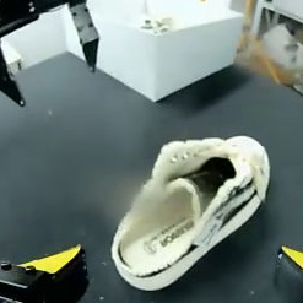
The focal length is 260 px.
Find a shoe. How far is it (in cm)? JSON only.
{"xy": [193, 209], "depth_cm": 27.0}
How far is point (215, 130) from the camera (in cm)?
45.6
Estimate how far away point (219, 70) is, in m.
0.610
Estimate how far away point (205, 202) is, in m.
0.278
